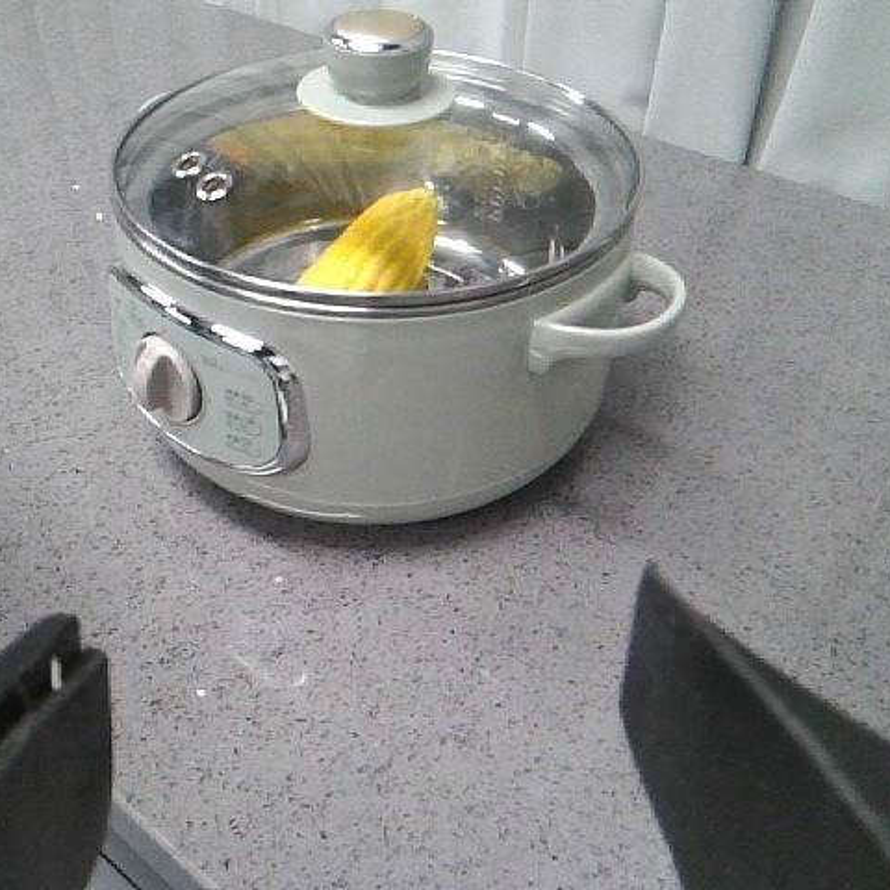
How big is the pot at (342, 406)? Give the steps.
Physical size: about 24.4 cm
Opposite edges: (128, 385), (637, 161)
Apparent size = sqrt((637 - 128)^2 + (385 - 161)^2) = 556 px
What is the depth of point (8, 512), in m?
0.44
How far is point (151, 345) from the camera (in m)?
0.38
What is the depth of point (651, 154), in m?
0.72
